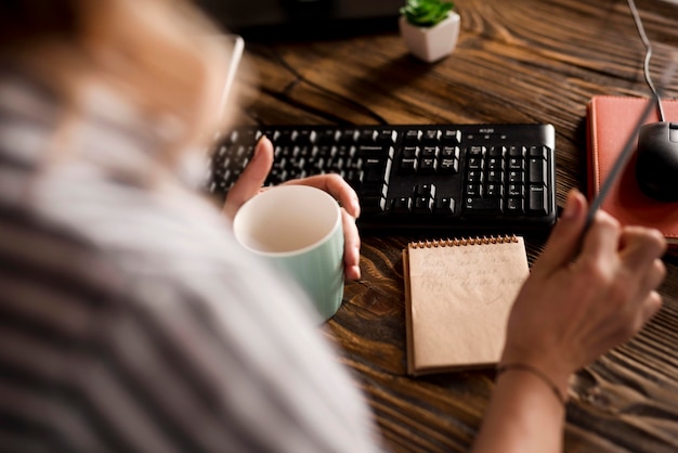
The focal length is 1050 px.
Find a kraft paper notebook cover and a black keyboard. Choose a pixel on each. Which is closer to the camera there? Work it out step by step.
Kraft paper notebook cover: pixel (459, 300), depth ~ 91.8 cm
Black keyboard: pixel (415, 170), depth ~ 102.7 cm
Compare the depths: 91.8 < 102.7
Closer to the camera: kraft paper notebook cover
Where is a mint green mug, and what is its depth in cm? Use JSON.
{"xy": [298, 240], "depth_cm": 94.5}
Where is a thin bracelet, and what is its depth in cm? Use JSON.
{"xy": [536, 374], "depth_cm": 80.3}
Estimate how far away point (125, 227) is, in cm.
66.1
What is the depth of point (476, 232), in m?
0.980
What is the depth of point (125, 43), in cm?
69.6
